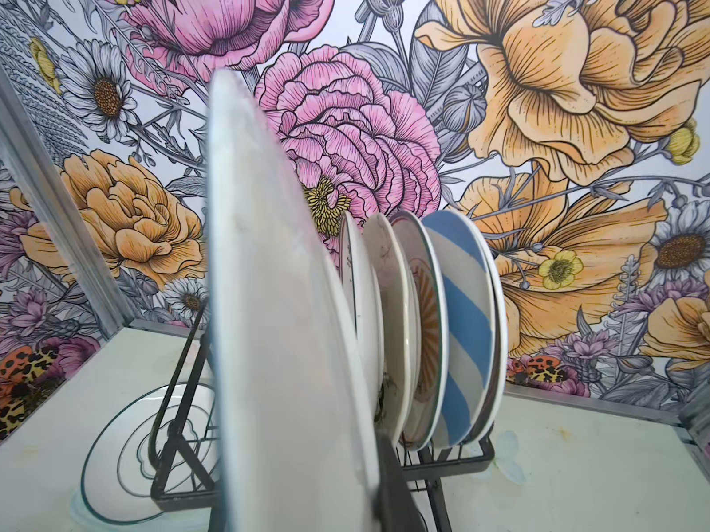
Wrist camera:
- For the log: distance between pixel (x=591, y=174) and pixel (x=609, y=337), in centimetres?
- 28.5 centimetres
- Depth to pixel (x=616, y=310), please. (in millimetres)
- 474 millimetres
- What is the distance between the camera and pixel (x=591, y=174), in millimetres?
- 385 millimetres
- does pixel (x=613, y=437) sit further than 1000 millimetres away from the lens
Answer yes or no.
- no
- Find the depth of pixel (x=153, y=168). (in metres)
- 0.494 metres
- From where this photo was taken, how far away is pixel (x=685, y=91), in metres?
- 0.331 metres
